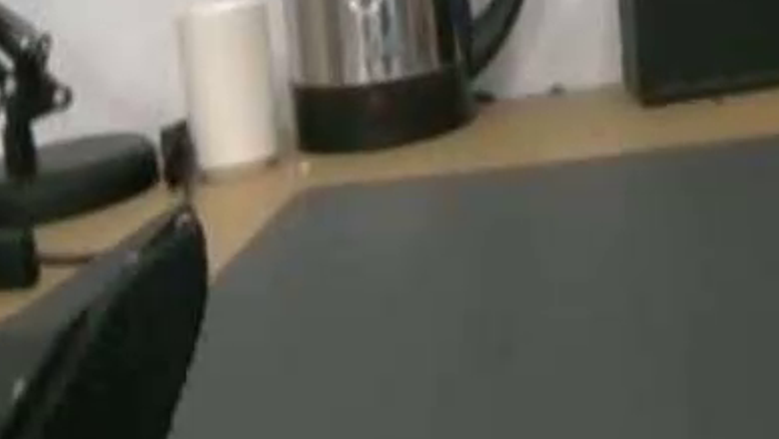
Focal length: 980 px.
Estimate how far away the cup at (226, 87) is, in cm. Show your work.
Actual size ≈ 6.2 cm
Opposite edges: (184, 92), (270, 82)
Size in the image = √((270 - 184)² + (92 - 82)²) = 87 px
Distance from the camera = focal length · actual size / size in the image = 980 · 6.2 / 87 = 69.8 cm
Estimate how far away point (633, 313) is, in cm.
36.9
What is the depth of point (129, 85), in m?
0.914
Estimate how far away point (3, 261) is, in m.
0.533
